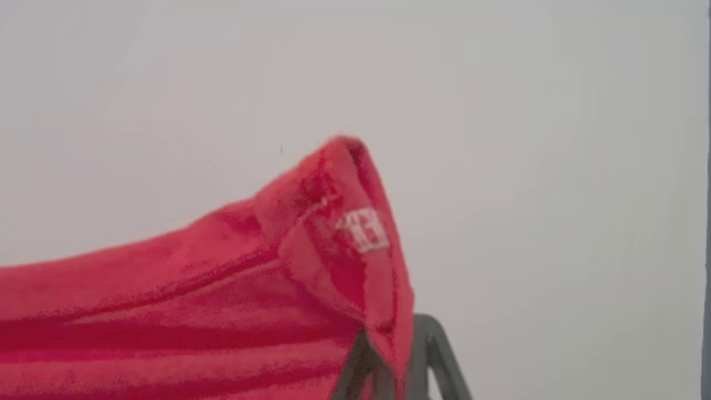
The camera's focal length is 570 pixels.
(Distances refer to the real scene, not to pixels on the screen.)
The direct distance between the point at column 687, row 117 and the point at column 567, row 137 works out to 3.5 inches.
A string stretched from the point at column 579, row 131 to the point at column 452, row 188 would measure 3.8 inches.
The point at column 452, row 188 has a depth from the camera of 15.2 inches.
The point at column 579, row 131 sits 15.2 inches from the camera.
